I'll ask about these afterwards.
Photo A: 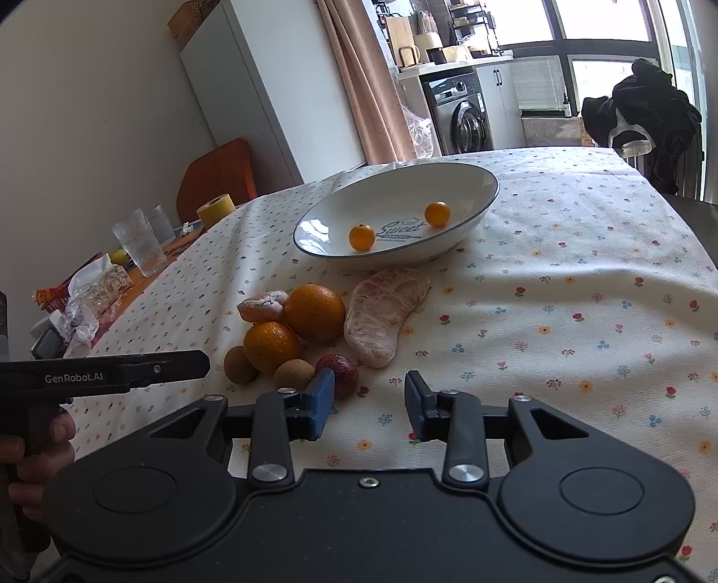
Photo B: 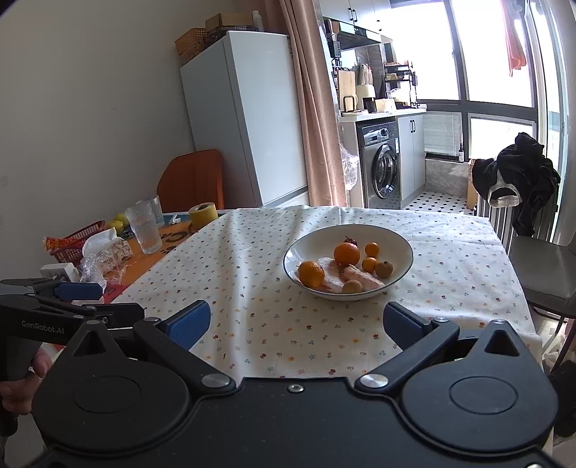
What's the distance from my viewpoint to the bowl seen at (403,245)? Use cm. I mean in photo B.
40.5 centimeters
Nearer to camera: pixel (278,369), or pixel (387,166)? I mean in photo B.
pixel (278,369)
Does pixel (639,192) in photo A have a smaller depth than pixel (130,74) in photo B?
yes
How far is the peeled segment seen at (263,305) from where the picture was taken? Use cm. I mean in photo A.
21.3 centimeters
